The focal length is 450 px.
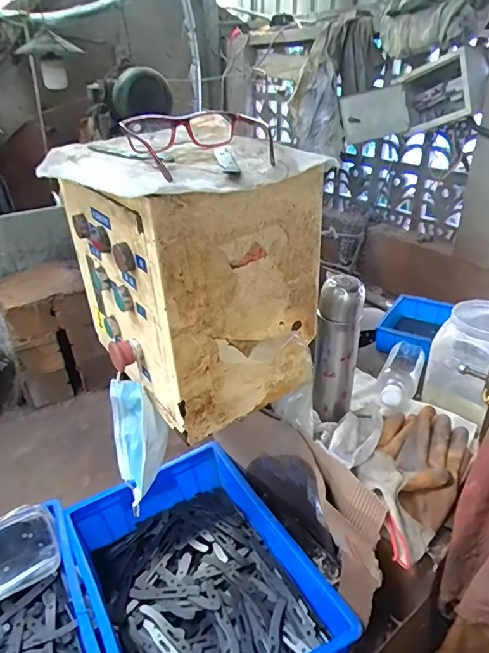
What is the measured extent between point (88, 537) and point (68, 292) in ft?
4.500

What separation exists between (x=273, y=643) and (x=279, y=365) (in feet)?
1.306

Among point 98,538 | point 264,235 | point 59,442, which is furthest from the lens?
point 59,442

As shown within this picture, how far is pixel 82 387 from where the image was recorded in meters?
2.182

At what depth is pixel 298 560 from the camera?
70.1cm

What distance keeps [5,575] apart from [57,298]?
1426mm

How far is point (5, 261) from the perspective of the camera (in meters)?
2.184

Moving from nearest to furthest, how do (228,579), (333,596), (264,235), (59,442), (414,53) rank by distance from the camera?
(264,235) < (333,596) < (228,579) < (59,442) < (414,53)

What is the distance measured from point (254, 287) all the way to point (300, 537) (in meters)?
0.530

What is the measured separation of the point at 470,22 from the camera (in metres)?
2.117

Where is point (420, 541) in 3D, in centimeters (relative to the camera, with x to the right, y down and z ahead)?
(20.5, 25.1, 52.9)

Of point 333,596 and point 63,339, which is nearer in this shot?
point 333,596

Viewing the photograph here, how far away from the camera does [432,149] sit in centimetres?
257.6

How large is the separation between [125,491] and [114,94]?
2.382 m

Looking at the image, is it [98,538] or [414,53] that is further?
[414,53]

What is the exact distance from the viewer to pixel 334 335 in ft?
2.164

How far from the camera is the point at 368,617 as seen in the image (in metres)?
0.587

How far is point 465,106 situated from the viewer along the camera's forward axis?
87.75 inches

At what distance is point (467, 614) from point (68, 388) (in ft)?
6.553

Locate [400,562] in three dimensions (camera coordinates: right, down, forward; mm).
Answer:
(182, 275, 529)

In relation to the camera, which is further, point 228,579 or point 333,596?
point 228,579

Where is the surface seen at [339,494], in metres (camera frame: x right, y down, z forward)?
(0.121, 0.213, 0.574)

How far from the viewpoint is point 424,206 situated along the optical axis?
269.3 cm
